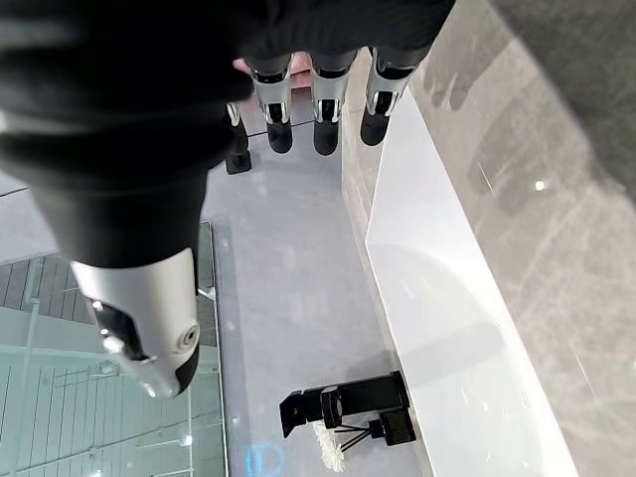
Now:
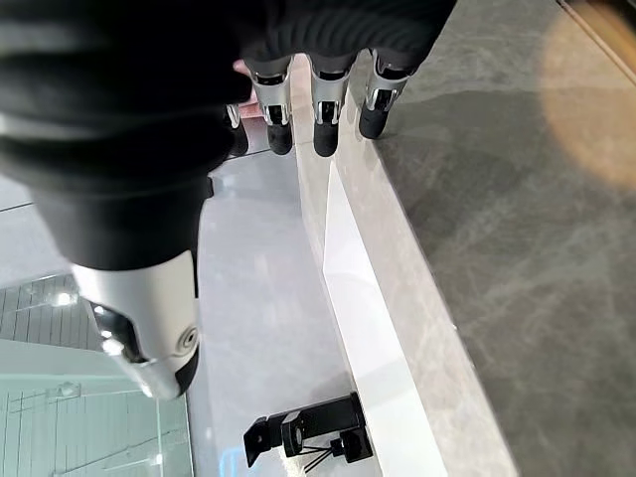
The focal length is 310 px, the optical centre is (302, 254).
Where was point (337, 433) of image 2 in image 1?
[376, 413]
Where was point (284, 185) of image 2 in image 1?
[322, 158]
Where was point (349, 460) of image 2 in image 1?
[389, 443]
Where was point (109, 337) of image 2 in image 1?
on the gripper
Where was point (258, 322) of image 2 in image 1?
[293, 297]
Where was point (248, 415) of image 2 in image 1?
[282, 390]
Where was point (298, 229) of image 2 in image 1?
[336, 203]
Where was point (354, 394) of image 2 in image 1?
[396, 372]
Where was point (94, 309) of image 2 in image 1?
on the gripper
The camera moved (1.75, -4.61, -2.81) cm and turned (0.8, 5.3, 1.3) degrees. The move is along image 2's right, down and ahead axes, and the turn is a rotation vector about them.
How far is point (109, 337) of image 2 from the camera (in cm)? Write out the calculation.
In image 1: it moves with the camera, so can't triangulate
Depth by eye ≈ 7.8 cm
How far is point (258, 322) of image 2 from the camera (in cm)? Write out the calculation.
In image 1: (293, 297)
Lens distortion: small
With the camera's turn undone = (293, 297) rotated by (-0.8, -5.3, -1.3) degrees = (265, 302)
Disparity in y = 302 − 322 = -20 px
Pixels from centre = 302 − 254 = 48 px
Depth = (focal length × move down − pixels from centre × move ahead) ÷ disparity = (310 × (-4.61) − 48 × (-2.81)) ÷ (-20) = (-1429.1 − (-134.88)) ÷ (-20) = -1294.22 ÷ (-20) = 64.7 cm
